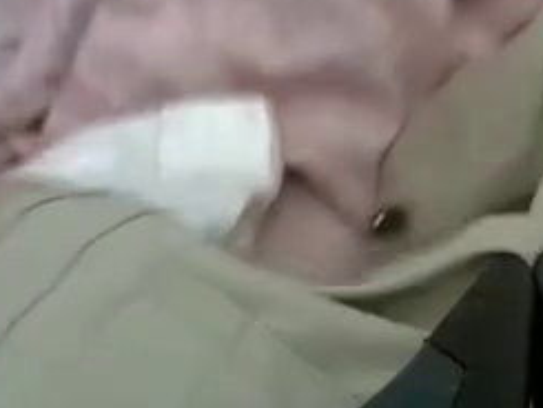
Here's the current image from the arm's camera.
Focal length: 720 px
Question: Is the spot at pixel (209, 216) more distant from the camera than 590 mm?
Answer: No.

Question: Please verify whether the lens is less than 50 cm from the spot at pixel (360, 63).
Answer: Yes.

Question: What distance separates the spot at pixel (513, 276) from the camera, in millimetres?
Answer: It's about 90 mm away.

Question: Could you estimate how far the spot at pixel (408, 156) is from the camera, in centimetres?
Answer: About 27.7 cm.

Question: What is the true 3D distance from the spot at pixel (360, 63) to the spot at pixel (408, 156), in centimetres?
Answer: Roughly 4.1 cm.

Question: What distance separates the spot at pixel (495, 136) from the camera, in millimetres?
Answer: Roughly 251 mm from the viewpoint.

